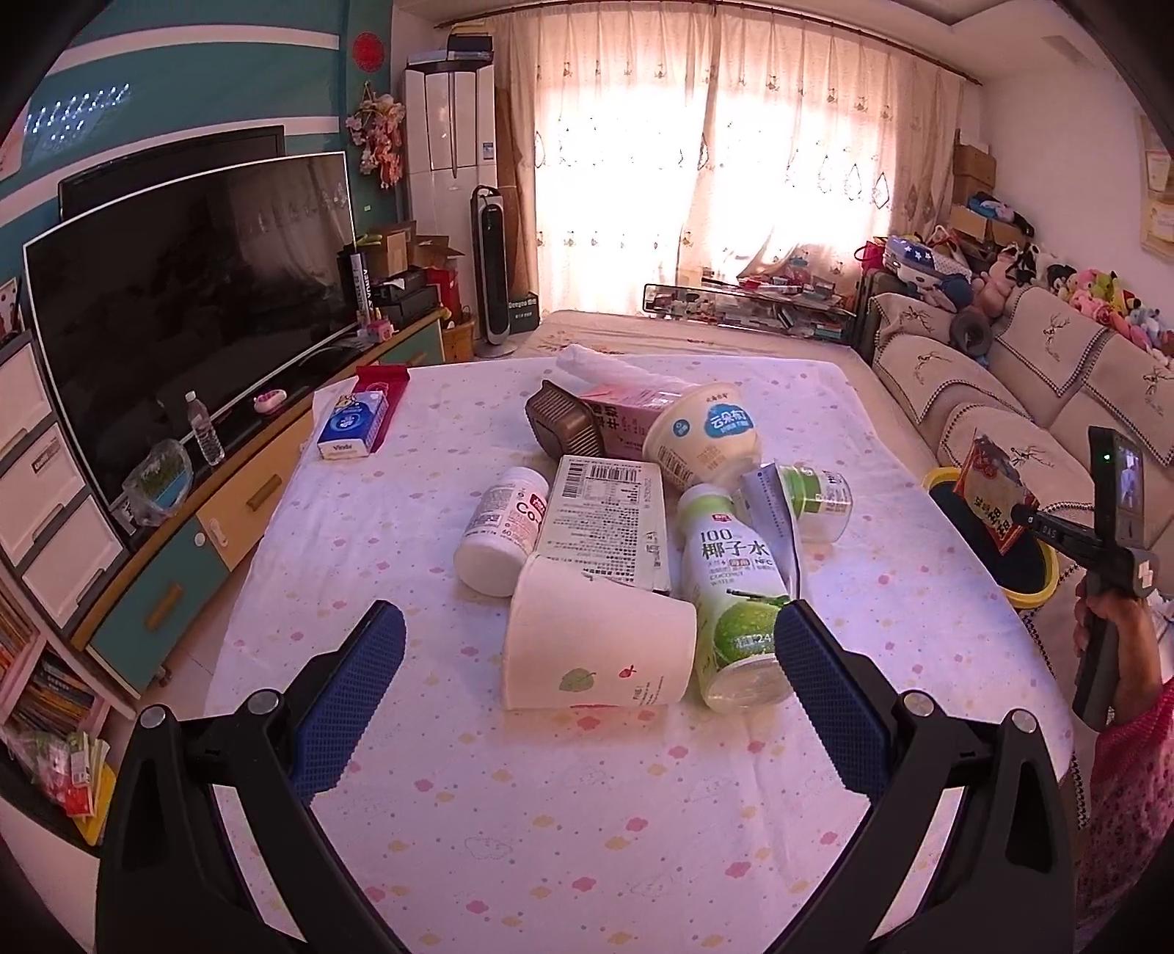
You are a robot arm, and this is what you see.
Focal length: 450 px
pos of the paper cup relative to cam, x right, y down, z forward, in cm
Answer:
(0.7, 7.2, 19.0)
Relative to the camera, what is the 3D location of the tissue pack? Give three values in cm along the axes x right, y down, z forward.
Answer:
(-21.7, -5.3, 38.9)
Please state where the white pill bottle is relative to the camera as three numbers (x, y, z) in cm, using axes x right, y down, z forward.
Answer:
(-4.6, 2.6, 25.9)
